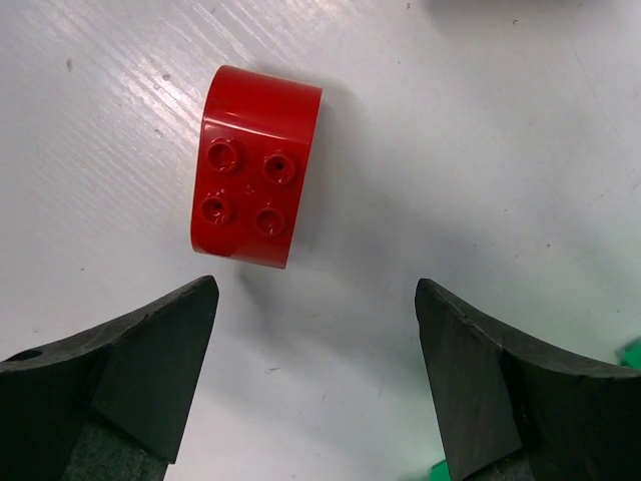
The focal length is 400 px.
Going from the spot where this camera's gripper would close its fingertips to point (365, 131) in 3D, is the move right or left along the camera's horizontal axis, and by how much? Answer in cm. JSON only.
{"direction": "right", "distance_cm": 1.9}

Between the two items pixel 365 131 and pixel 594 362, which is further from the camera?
pixel 365 131

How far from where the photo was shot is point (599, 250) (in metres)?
0.162

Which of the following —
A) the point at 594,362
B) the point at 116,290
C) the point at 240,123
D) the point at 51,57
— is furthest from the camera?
the point at 116,290

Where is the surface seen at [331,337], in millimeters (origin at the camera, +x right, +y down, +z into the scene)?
(1, 44, 175)

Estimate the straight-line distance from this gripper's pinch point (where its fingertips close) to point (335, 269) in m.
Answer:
0.017

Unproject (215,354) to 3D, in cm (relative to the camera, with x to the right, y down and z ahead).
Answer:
(-5.1, 5.2, 17.8)

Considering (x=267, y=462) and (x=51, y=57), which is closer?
(x=51, y=57)

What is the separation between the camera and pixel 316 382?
0.605 ft

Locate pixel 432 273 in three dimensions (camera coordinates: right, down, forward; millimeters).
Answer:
(43, 14, 165)

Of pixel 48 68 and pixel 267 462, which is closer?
pixel 48 68

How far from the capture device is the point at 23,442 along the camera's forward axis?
6.0 cm

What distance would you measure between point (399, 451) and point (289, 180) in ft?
0.531

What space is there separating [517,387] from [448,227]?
9.6 cm

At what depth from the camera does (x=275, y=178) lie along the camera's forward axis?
0.112 metres

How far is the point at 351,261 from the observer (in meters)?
0.162

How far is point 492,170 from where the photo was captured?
149 mm

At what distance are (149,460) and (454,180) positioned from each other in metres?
0.132

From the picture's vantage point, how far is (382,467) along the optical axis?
0.673 feet

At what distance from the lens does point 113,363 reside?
0.081 meters

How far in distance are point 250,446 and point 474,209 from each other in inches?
6.22

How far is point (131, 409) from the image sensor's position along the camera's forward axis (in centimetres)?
8.8

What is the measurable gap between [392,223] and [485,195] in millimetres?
38

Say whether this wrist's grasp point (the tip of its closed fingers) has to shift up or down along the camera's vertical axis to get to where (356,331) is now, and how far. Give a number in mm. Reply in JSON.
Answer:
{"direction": "down", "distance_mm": 23}

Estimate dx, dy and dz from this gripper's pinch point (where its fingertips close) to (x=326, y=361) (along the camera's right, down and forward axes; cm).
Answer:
(0.4, 3.8, 3.1)

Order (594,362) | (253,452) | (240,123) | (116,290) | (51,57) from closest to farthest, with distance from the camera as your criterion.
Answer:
(594,362)
(240,123)
(51,57)
(116,290)
(253,452)
